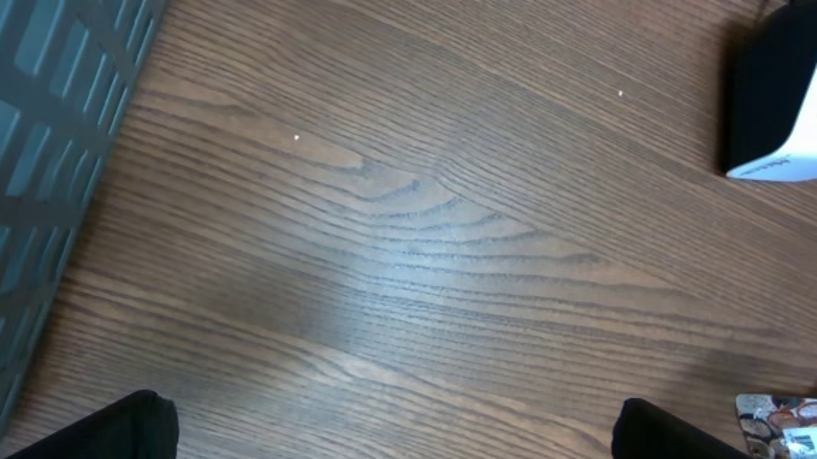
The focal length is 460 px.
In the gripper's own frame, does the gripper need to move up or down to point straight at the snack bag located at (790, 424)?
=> down
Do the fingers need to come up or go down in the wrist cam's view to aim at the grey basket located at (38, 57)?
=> up
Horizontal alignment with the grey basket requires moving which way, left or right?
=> left
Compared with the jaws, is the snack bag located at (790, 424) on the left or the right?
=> right
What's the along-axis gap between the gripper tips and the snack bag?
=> about 188 mm
